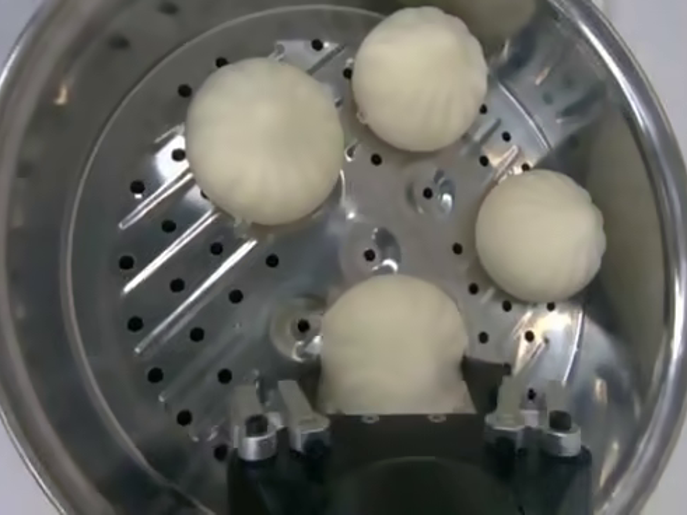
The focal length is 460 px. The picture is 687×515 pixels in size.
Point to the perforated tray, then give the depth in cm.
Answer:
(202,265), 22.8 cm

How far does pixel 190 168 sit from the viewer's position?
0.715ft

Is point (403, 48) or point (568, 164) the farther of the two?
point (568, 164)

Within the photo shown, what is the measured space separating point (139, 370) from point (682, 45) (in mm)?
556

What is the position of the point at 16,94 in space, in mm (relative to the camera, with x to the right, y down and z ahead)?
(-105, -52, 154)

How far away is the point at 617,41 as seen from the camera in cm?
22.8

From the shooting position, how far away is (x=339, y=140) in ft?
0.747

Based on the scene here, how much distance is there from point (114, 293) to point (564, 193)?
9.13 inches

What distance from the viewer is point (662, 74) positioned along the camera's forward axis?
46.0cm

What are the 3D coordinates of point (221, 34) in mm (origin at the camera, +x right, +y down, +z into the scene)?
(-62, -114, 241)

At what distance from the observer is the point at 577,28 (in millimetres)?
230

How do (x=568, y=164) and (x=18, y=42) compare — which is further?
(x=568, y=164)

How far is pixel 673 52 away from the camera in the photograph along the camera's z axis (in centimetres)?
44.9

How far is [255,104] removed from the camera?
205 mm

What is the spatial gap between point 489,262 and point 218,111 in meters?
0.159

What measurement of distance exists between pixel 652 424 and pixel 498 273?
10.3 centimetres

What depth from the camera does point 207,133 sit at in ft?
0.678

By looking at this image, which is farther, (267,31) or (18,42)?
(267,31)
